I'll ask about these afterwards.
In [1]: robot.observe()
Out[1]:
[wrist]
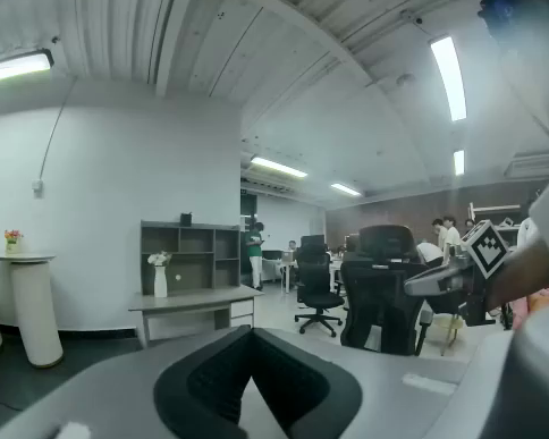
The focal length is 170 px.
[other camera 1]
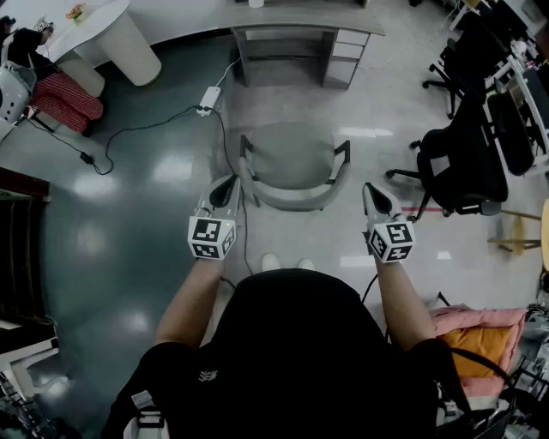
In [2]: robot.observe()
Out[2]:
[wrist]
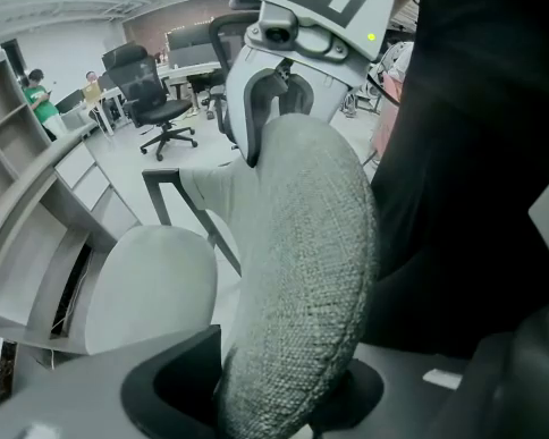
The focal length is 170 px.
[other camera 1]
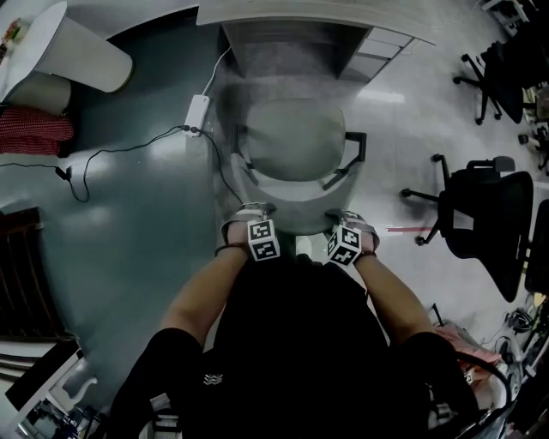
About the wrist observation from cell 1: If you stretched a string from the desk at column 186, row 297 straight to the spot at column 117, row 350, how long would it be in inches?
Looks like 29.6 in.

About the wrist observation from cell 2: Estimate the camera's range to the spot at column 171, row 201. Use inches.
Approximately 46.3 in.

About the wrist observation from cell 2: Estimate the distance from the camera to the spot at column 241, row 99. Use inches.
I'd estimate 5.8 in.

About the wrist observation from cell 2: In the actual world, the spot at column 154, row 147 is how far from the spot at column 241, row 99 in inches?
About 87.7 in.

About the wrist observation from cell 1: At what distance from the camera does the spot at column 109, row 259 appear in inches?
Looks like 39.0 in.

